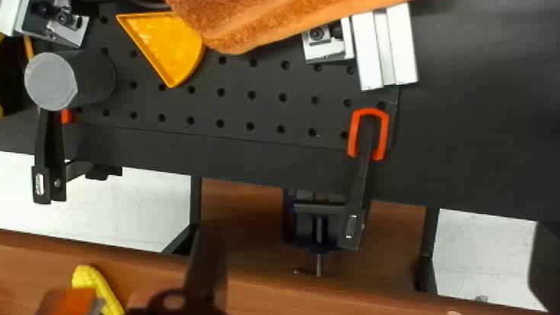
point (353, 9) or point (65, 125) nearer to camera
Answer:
Point (353, 9)
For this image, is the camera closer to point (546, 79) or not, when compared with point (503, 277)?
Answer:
Yes
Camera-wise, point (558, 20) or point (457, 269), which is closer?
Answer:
Point (558, 20)
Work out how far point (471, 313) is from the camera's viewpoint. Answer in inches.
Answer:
About 17.8 in
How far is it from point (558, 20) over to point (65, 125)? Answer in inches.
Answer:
About 15.8 in
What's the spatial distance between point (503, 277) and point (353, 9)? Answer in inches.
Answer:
About 39.5 in
